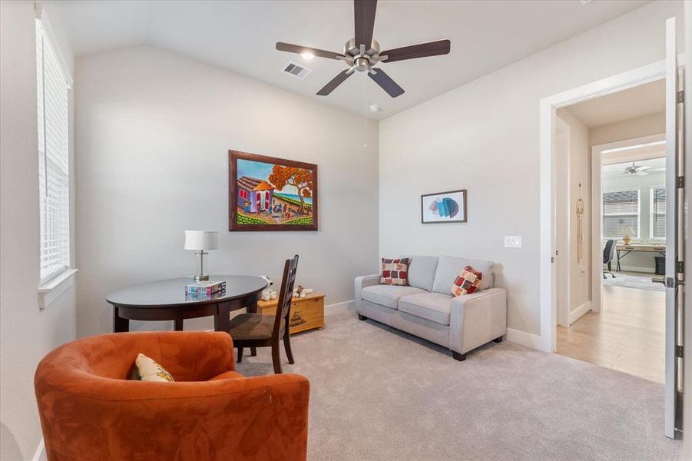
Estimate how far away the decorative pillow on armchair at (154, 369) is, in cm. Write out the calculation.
Edge pixels: (131, 373), (175, 381)
Physical size ≈ 17.1 cm
Size in pixels = sqrt((175 - 131)^2 + (381 - 373)^2) = 45 px
Focal length ≈ 290 px
Distance from the camera = focal length * physical size / size in pixels = 290 * 17.1 / 45 = 110.2 cm
